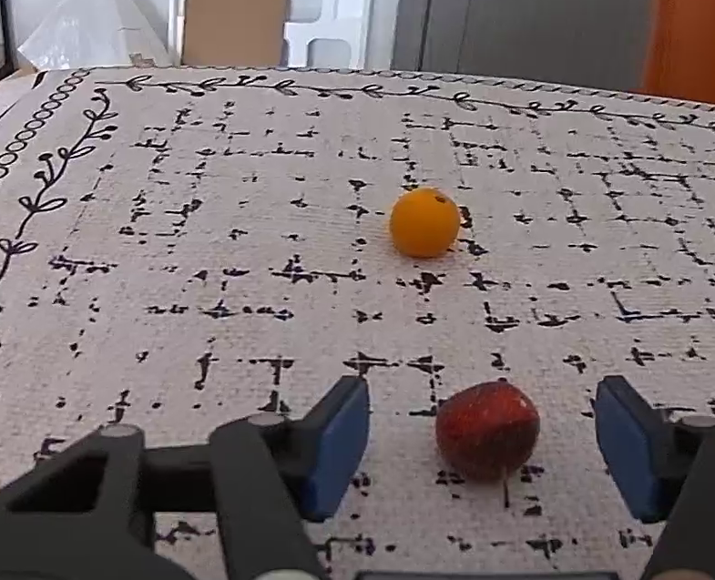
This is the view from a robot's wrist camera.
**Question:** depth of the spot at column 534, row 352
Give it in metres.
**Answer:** Approx. 0.205 m.

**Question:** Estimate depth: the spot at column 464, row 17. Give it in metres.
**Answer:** Approx. 1.486 m.

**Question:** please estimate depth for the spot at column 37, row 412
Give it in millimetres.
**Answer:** Approx. 178 mm.

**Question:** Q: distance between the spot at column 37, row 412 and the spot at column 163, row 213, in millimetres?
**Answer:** Approx. 102 mm.

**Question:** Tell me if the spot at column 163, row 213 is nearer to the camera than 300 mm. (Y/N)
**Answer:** Y.

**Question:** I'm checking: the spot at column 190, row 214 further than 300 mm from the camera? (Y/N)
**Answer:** N.

